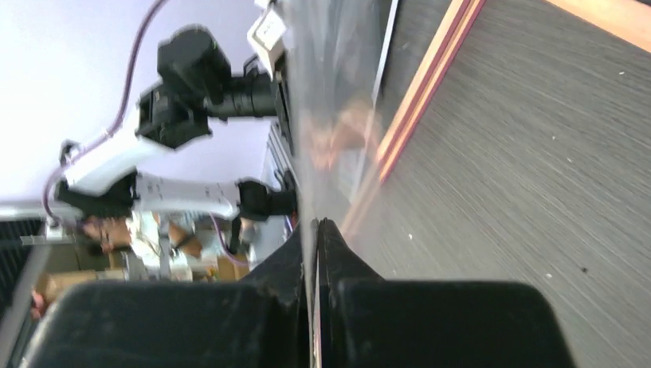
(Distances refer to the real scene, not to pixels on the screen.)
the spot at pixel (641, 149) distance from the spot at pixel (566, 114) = 0.055 metres
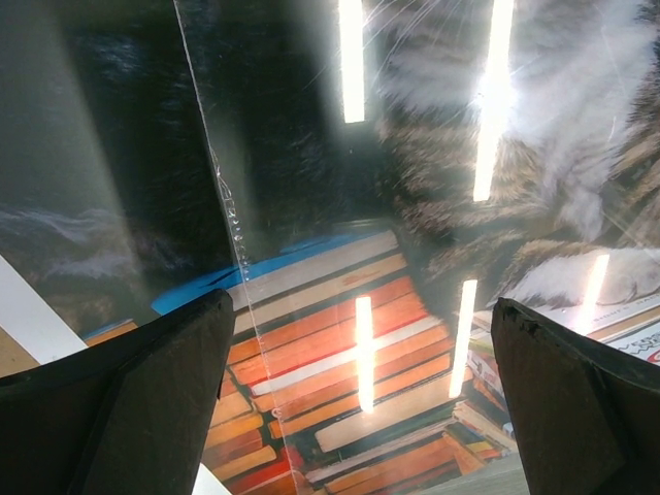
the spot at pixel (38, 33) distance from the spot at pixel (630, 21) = 0.155 metres
